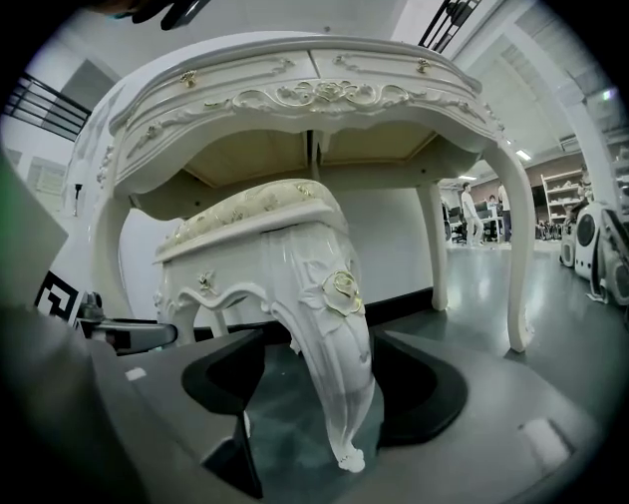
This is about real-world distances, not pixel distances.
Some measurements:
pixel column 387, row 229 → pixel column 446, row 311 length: 44.2 centimeters
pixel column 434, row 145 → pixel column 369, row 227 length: 36.1 centimeters
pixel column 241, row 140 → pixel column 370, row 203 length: 46.4 centimeters
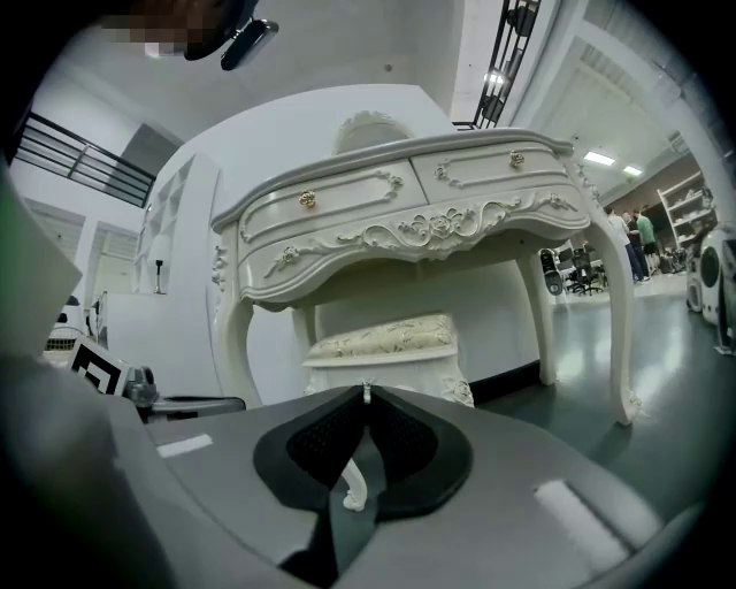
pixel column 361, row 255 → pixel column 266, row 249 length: 17.2 centimeters
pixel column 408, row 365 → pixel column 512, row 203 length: 31.6 centimeters
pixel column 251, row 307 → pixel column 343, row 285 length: 32.9 centimeters
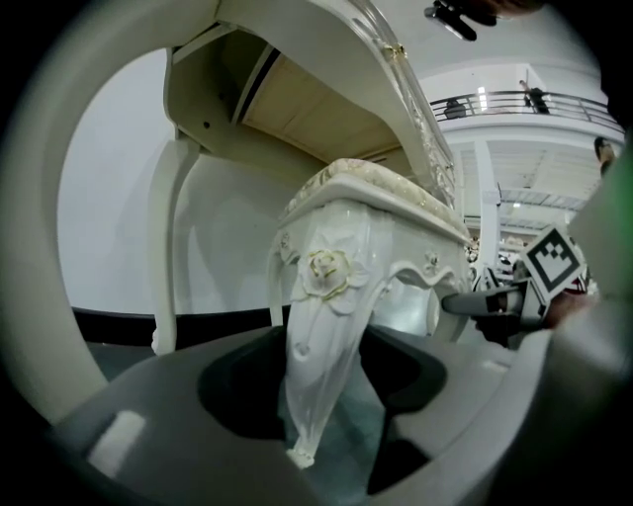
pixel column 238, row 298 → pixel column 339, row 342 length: 45.5 centimeters
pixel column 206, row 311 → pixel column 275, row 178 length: 46.4 centimeters
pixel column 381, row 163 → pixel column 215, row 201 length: 46.5 centimeters
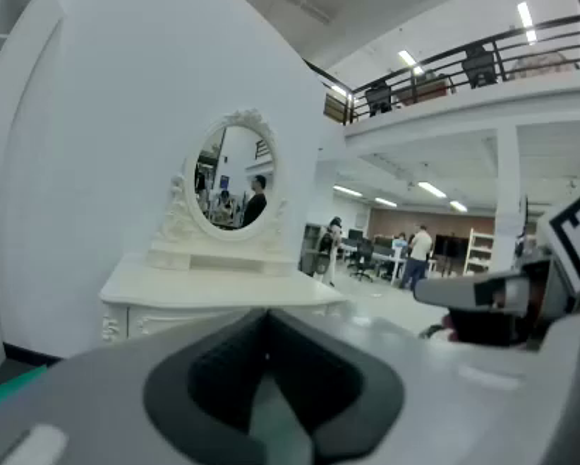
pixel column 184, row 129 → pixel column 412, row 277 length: 593.6 centimeters
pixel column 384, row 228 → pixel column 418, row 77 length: 439.6 centimeters
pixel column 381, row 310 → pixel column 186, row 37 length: 404.2 centimeters
